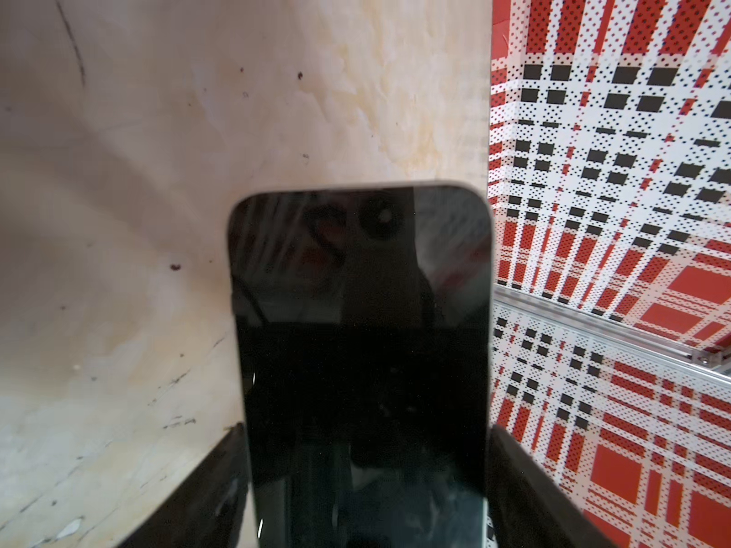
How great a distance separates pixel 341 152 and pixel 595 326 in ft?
2.495

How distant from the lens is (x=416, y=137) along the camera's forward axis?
0.254 metres

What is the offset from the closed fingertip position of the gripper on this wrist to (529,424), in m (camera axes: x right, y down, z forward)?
(0.348, 0.247, 0.562)

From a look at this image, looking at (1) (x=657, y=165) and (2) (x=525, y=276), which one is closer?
(1) (x=657, y=165)

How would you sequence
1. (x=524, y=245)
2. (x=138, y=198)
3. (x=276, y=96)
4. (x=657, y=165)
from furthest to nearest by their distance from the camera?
(x=524, y=245), (x=657, y=165), (x=276, y=96), (x=138, y=198)

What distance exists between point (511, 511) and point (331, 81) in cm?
18.0

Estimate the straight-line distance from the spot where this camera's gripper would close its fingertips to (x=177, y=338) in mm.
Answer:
91

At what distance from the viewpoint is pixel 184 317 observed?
0.131m

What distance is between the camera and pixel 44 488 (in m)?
0.107

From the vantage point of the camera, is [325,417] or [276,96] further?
[276,96]

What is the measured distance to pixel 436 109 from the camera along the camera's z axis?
26.8cm

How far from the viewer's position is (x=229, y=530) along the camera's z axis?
8.2 cm

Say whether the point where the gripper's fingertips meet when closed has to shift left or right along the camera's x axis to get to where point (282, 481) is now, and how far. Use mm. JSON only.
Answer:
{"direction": "left", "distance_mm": 24}

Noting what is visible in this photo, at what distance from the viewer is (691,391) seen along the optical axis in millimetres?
607

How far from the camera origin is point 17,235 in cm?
8.5

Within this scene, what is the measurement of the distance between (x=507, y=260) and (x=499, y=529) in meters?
0.692

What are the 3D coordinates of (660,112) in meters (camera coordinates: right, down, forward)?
(0.353, -0.181, 0.364)

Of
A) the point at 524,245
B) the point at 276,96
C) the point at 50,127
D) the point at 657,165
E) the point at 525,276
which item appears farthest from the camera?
the point at 525,276

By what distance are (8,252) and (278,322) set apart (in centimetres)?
7.4

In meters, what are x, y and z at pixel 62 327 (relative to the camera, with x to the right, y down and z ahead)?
(-0.096, 0.016, 0.098)

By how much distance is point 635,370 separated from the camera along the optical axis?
65.0 cm

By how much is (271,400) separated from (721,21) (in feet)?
1.599

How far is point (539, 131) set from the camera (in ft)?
1.503

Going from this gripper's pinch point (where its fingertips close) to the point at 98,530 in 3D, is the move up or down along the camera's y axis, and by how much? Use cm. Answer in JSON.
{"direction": "down", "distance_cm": 4.7}

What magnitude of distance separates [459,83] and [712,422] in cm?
76.0

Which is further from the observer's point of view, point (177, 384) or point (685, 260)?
point (685, 260)

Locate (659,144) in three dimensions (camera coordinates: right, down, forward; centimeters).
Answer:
(37.6, -15.5, 39.1)
